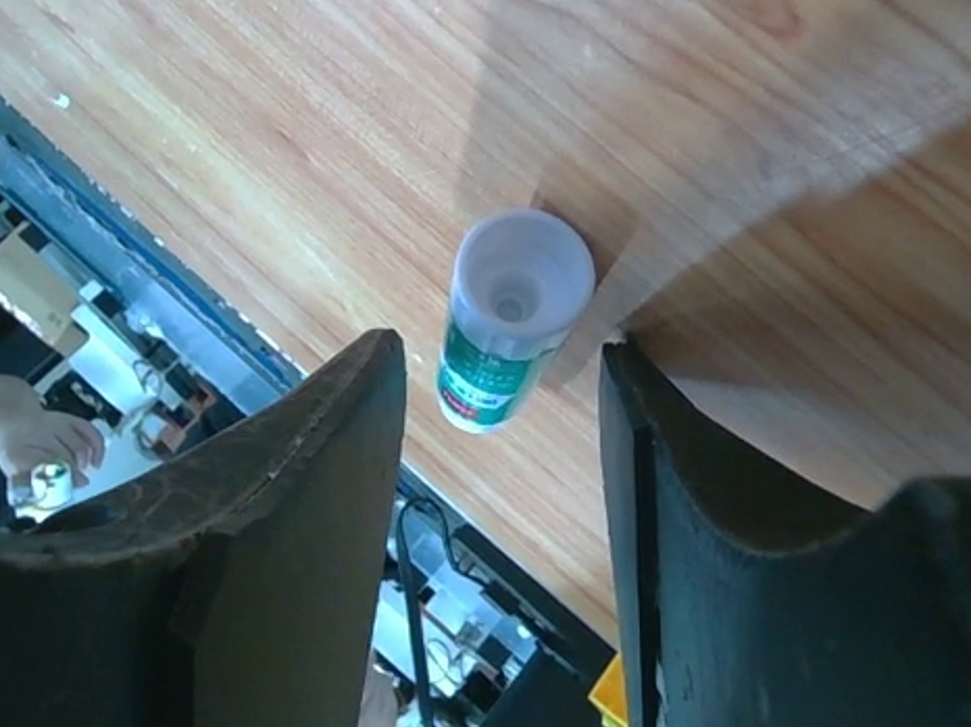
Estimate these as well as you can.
I need to move sideways to line up with the green glue stick, and the move is 0.004 metres to the right.
